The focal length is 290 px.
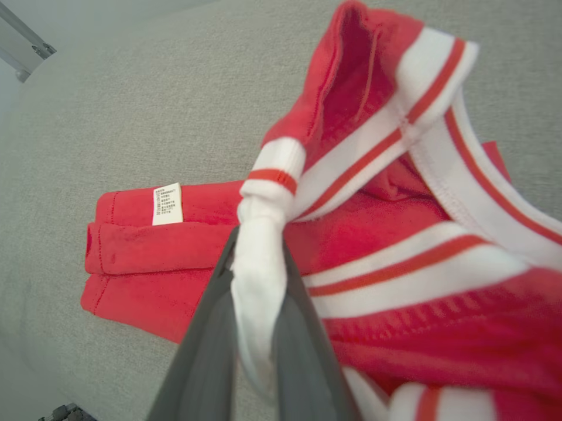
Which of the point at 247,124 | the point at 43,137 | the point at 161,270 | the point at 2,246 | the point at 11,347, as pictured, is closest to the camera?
the point at 161,270

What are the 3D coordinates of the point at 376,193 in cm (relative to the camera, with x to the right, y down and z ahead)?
(5.3, -0.9, 17.0)

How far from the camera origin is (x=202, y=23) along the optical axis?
34.4 centimetres

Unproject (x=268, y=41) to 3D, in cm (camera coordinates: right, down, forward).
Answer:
(-1.2, -16.7, 28.2)

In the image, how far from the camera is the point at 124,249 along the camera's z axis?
0.212m

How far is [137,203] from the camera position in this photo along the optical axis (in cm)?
22.5

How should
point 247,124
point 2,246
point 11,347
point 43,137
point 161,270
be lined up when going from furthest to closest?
1. point 43,137
2. point 2,246
3. point 11,347
4. point 247,124
5. point 161,270

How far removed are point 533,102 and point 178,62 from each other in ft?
1.041

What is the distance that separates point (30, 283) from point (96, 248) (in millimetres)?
141

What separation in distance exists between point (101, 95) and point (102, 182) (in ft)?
0.471

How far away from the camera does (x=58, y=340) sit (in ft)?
0.805

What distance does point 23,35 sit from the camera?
86.2 cm

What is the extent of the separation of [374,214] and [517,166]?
0.087 m

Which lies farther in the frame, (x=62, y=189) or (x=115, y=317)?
(x=62, y=189)

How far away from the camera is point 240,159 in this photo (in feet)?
0.766

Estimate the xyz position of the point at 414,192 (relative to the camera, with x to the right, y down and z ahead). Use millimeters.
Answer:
(71, -10, 165)

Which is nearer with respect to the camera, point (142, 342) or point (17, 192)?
point (142, 342)

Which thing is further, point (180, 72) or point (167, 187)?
point (180, 72)

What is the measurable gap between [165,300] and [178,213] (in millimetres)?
65

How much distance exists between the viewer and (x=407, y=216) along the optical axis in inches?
6.54

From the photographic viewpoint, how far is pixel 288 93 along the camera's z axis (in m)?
0.245

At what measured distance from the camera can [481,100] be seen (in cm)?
19.8

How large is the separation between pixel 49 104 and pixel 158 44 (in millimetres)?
205
